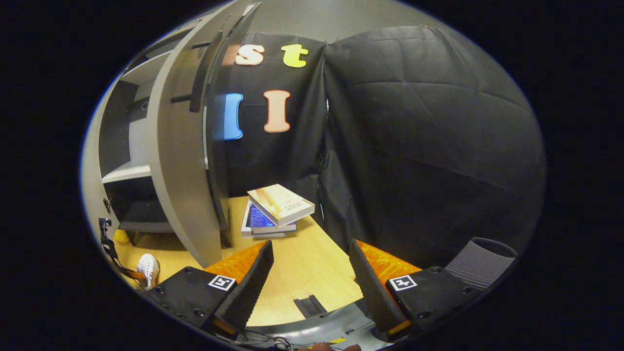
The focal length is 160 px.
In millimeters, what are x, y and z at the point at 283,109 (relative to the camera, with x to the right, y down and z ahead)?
(-172, -461, 816)

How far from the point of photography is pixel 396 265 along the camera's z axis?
84mm

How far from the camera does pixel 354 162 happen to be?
80.4 cm

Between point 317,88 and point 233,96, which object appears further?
point 317,88

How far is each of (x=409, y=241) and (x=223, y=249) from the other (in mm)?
794

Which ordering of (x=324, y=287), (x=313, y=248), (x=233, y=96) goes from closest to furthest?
1. (x=324, y=287)
2. (x=313, y=248)
3. (x=233, y=96)

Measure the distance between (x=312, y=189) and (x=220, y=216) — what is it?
2.377 ft

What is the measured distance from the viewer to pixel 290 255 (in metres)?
0.462

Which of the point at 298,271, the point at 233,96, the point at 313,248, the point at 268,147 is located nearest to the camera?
the point at 298,271

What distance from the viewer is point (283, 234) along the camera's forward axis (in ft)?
1.798

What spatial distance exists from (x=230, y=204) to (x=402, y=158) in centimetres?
83.3

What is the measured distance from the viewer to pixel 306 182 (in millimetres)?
1040

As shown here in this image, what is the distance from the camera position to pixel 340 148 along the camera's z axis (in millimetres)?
895

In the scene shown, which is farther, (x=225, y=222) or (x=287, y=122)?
(x=287, y=122)

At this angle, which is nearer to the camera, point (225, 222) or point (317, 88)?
point (225, 222)

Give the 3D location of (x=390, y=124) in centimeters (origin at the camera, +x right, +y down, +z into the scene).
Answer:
(33.3, -26.7, 56.9)

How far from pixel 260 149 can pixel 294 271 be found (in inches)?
27.49

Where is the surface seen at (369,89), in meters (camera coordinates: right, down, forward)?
(0.269, -0.483, 0.594)

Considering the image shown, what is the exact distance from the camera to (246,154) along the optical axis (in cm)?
78.0

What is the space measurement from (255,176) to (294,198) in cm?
36.0

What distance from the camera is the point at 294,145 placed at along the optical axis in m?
0.962

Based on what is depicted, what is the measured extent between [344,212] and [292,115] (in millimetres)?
752

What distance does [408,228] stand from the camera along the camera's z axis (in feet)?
1.955
